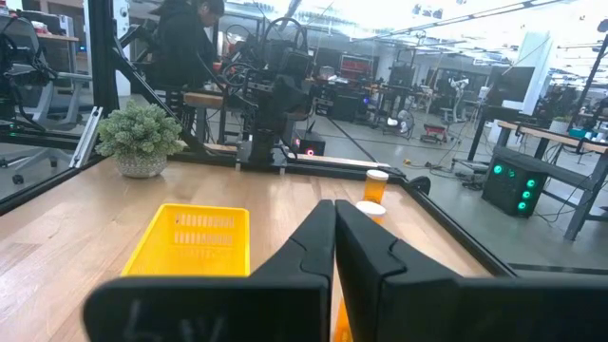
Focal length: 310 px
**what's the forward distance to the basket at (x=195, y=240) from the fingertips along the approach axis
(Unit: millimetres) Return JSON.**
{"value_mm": 254}

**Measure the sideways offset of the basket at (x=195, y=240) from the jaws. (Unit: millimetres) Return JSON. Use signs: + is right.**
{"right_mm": -154}

